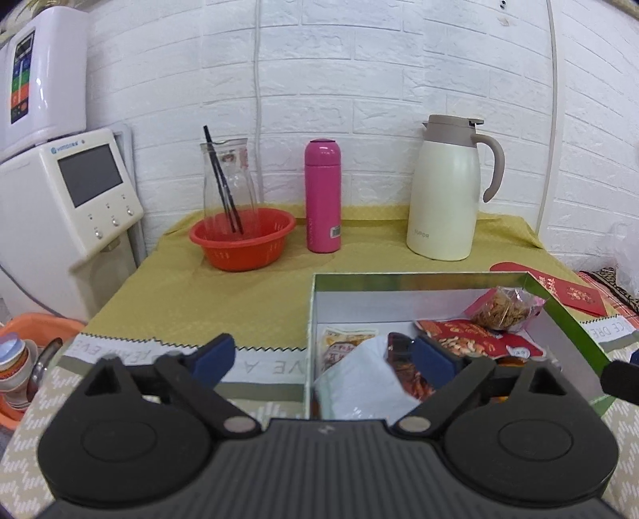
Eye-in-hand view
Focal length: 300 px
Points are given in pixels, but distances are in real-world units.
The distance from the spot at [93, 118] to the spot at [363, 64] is 614 mm.
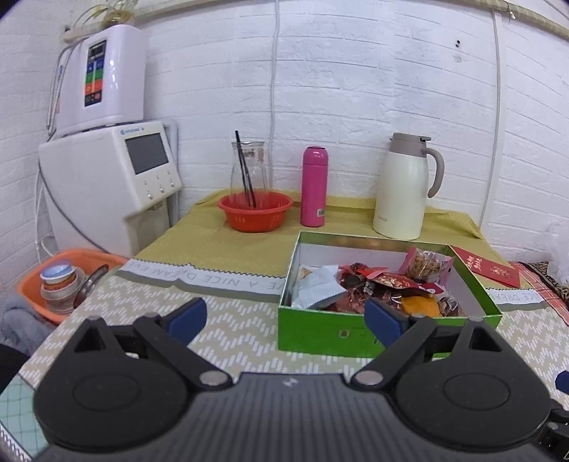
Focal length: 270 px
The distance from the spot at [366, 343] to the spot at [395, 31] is 748 mm.
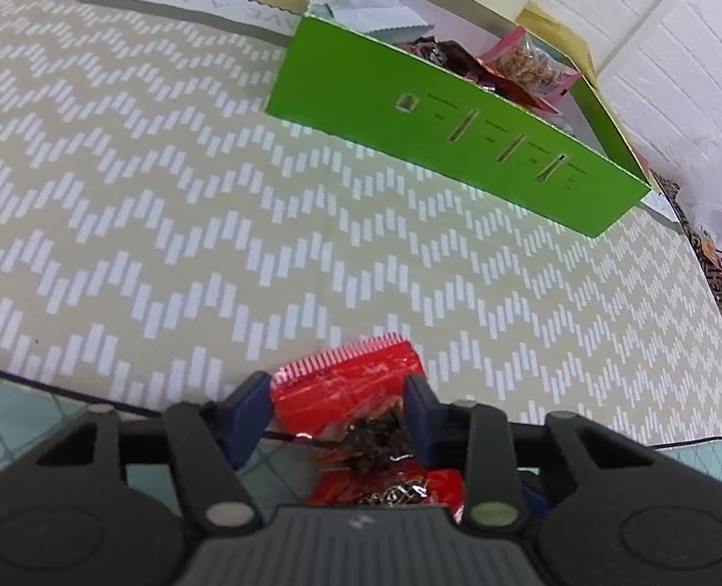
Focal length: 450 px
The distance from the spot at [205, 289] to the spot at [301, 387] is 59 mm.
